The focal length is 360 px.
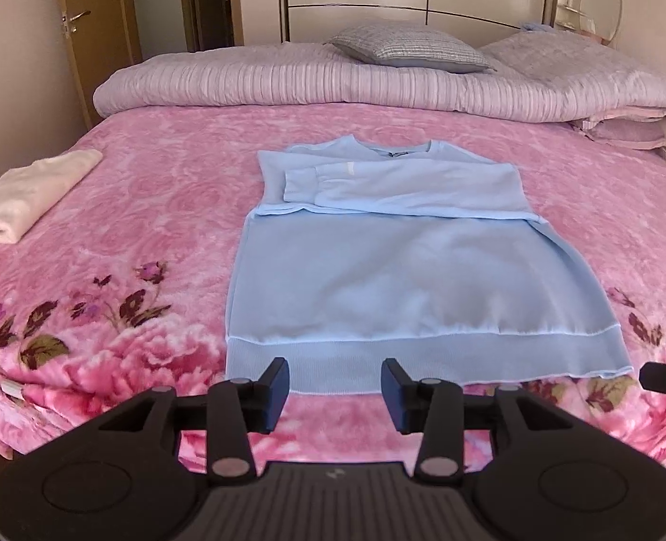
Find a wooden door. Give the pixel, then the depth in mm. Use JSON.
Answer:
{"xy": [95, 46], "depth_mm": 1353}

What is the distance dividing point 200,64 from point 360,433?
1.038m

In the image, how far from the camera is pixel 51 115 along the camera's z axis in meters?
1.252

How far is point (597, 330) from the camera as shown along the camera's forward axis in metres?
0.315

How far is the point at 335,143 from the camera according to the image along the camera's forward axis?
659 millimetres

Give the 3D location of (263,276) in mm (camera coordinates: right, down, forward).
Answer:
(-78, 6, 392)

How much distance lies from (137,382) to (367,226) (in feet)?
1.095

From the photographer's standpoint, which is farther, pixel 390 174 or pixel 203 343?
pixel 390 174

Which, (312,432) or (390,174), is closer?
(312,432)

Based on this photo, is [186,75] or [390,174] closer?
[390,174]

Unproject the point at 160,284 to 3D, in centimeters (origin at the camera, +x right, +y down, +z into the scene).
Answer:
(-20.6, 1.6, 38.9)

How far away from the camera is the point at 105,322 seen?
33.7cm

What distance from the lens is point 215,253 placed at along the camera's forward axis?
0.436 meters

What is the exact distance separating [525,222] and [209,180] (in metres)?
0.531

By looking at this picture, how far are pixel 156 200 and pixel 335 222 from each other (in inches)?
12.45

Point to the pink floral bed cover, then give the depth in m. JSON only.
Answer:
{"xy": [151, 204], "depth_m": 0.534}

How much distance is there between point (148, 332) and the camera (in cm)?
33.3

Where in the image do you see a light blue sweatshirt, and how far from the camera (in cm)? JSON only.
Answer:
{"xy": [390, 271], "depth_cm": 38.6}

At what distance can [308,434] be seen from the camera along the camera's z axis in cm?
27.1

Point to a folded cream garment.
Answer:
(28, 195)

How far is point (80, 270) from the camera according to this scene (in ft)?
1.321
